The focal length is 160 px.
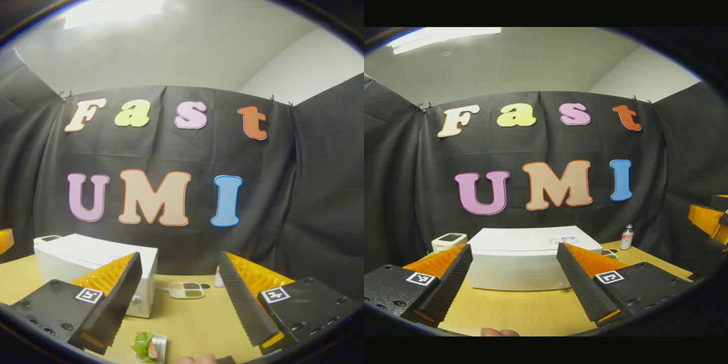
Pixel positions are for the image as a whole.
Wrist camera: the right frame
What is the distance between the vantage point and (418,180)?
2.399ft

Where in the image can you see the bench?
(519, 310)

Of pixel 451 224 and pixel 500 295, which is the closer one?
pixel 500 295

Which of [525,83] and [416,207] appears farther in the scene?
[525,83]

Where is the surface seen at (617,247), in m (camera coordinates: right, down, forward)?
(0.394, 0.376, 0.729)

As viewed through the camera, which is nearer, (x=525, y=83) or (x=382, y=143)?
(x=382, y=143)

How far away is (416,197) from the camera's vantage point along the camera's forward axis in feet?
2.38

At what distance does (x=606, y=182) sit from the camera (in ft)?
2.75

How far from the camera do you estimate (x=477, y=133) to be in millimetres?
806

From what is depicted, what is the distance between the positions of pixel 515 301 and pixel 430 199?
0.77m

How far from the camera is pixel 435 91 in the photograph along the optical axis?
3.927 feet

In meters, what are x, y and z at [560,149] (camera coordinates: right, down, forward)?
(0.080, -0.192, 0.840)

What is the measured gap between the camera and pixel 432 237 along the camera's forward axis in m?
0.73

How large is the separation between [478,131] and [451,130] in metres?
0.17

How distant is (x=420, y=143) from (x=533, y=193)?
30.53 inches

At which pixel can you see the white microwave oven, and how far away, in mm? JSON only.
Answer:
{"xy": [524, 260], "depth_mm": 386}

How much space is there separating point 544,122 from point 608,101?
19.02 inches

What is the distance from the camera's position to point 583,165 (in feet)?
2.79

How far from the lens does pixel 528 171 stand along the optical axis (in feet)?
2.67
